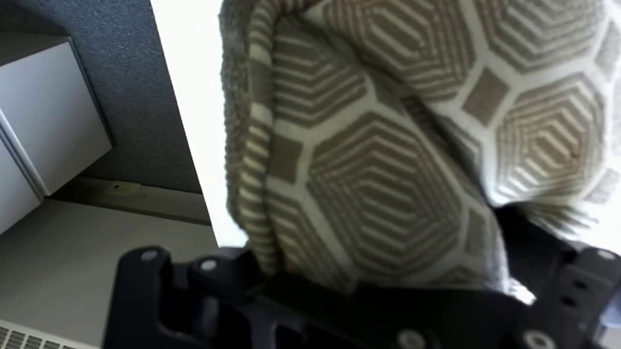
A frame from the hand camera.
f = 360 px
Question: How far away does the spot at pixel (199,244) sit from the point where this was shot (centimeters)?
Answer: About 110.6cm from the camera.

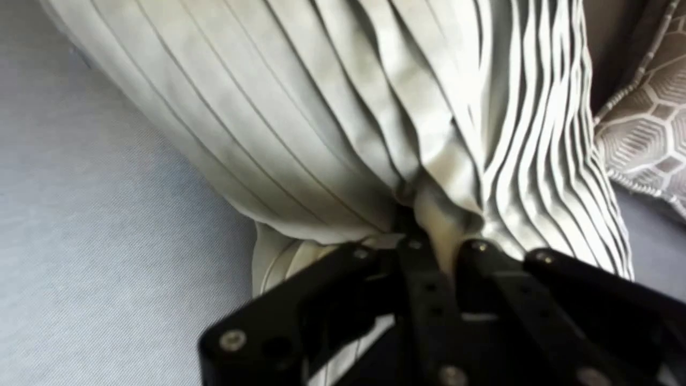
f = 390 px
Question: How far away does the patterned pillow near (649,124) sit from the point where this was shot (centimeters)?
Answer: About 29.3cm from the camera.

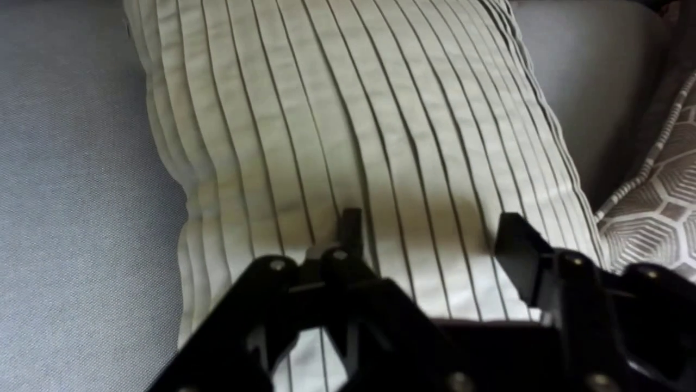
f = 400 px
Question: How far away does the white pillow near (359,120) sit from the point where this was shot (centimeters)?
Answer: About 19.2cm from the camera.

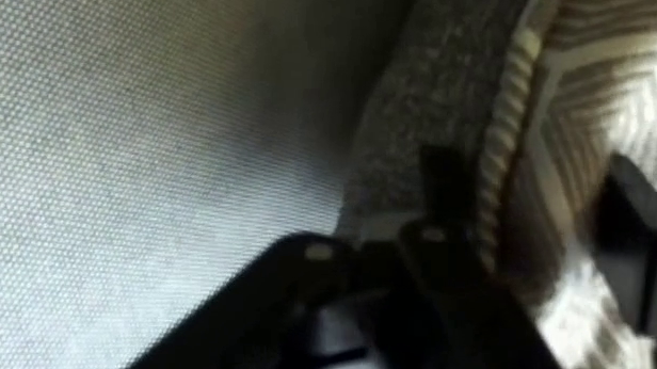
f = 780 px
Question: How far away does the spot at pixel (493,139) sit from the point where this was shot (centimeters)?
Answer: About 14.6cm from the camera.

